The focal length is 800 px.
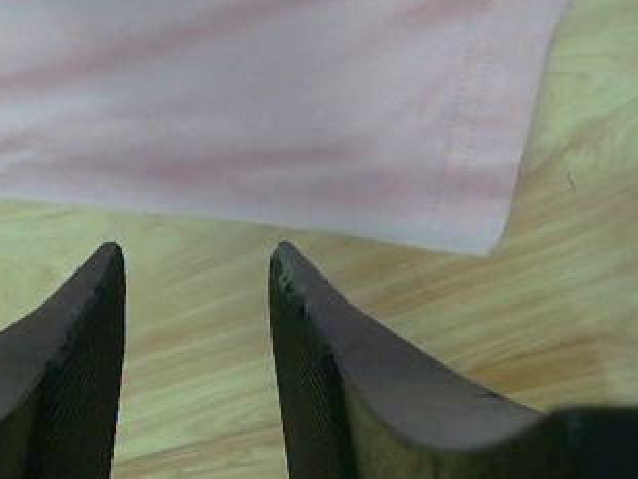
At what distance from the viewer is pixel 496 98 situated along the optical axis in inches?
10.77

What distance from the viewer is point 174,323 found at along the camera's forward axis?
1.087 feet

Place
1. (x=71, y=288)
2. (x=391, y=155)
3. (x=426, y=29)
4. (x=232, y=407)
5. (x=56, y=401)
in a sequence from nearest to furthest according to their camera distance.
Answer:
1. (x=56, y=401)
2. (x=71, y=288)
3. (x=426, y=29)
4. (x=391, y=155)
5. (x=232, y=407)

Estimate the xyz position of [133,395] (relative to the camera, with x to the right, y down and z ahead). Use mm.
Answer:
(-82, 68, 354)

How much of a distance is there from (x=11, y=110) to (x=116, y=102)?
0.139 ft

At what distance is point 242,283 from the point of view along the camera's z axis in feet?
1.047

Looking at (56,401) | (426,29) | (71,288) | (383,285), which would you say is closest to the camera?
(56,401)

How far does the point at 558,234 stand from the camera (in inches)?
11.77

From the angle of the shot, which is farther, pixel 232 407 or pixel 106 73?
pixel 232 407

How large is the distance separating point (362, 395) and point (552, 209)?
0.744 feet

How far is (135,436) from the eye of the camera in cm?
36.7

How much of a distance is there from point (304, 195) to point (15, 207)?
0.116 meters

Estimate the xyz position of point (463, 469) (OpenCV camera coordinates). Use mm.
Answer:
(8, 13, 49)

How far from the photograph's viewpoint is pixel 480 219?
0.298 m

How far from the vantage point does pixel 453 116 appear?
0.912 ft

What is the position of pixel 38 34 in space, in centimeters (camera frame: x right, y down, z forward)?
(-10.0, -7.3, 27.0)

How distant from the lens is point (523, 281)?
310 mm

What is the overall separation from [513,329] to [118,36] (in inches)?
7.22

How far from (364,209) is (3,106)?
14.0 cm

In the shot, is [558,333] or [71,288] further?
[558,333]

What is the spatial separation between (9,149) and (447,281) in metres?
0.174

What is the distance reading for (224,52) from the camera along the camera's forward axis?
0.886 ft

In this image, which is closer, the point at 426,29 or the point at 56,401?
the point at 56,401
